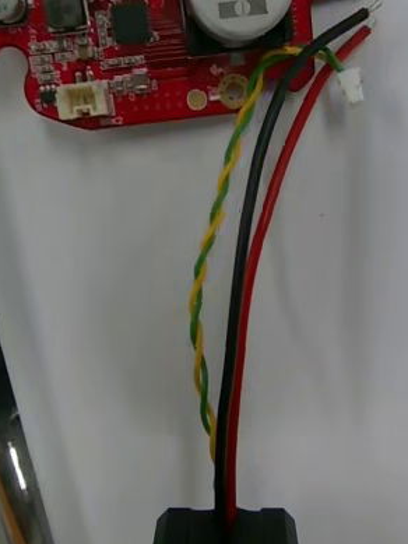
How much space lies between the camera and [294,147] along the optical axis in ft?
0.341

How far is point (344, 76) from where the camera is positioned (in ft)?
0.326

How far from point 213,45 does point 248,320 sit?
0.180 feet

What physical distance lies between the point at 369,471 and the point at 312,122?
7.9 cm

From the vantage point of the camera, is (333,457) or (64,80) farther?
(333,457)

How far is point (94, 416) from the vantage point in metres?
0.129

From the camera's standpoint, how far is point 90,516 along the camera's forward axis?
0.137 meters

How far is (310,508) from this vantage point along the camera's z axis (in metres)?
0.129

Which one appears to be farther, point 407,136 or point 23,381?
point 23,381

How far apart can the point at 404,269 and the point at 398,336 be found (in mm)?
15

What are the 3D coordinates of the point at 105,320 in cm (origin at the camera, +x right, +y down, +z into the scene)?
(-2.1, 1.1, 12.1)

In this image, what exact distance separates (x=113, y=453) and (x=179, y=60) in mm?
89

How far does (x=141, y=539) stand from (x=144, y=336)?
0.054 m

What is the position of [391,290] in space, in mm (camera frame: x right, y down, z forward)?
(39, 4, 112)

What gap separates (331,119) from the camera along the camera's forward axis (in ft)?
0.339

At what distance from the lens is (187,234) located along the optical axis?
113 mm

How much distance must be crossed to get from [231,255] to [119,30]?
0.047m

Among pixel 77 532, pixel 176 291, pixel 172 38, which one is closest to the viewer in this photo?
pixel 172 38

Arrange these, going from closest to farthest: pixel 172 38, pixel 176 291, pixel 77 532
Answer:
pixel 172 38 < pixel 176 291 < pixel 77 532

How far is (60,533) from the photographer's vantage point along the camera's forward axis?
14.0 cm

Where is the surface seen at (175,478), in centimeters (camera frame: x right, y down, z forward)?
(-0.7, 4.8, 13.1)

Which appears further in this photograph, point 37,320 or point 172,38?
point 37,320

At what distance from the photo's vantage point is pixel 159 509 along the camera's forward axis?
13.4cm
